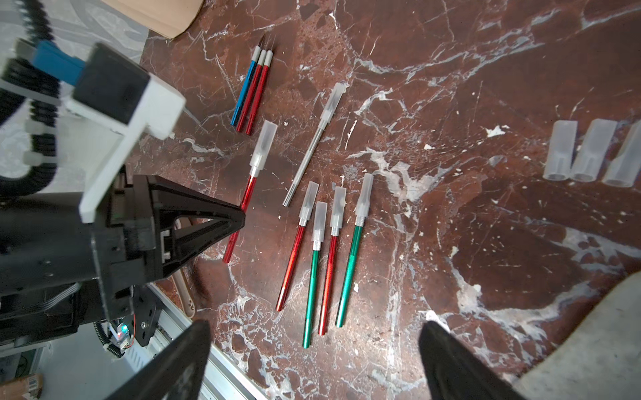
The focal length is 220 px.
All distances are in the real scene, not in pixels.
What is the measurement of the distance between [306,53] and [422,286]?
287mm

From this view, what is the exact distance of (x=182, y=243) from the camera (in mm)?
194

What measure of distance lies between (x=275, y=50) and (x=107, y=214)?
0.288 metres

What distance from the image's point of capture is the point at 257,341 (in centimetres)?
26.7

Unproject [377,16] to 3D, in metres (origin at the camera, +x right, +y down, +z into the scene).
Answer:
(0.074, -0.194, 0.253)

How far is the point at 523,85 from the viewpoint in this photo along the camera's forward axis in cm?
18.3

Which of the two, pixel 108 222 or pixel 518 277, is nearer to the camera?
pixel 108 222

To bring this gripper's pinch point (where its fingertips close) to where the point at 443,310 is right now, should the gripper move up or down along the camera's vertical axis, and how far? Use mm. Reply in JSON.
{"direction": "down", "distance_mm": 34}

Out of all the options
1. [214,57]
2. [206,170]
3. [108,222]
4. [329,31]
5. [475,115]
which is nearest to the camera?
[108,222]

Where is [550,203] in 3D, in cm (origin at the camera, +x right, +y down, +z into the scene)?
(17.6, 0.2, 16.6)

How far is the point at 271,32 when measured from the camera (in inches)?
13.03

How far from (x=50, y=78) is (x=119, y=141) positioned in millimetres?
38

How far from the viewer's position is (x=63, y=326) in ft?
1.018

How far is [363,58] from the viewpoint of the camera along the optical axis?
25.4 centimetres

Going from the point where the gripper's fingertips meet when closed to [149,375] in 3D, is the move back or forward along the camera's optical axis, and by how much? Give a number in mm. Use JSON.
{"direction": "back", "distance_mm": 30}

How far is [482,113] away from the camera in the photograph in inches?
7.62

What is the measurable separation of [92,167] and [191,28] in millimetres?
436

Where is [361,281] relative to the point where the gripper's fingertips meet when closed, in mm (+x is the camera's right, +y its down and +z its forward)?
(47, 22, 125)

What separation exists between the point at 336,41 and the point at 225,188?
23.4cm

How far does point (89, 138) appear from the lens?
13.3 centimetres

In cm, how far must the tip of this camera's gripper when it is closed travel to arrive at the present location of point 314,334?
16.2

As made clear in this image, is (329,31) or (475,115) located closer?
(475,115)

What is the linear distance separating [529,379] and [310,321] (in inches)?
6.73

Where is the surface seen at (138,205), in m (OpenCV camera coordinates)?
(-0.116, 0.003, 0.150)

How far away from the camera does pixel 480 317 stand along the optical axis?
0.175m

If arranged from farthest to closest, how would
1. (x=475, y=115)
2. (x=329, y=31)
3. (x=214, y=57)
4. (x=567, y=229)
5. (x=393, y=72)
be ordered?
1. (x=214, y=57)
2. (x=329, y=31)
3. (x=393, y=72)
4. (x=475, y=115)
5. (x=567, y=229)

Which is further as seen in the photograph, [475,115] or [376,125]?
[376,125]
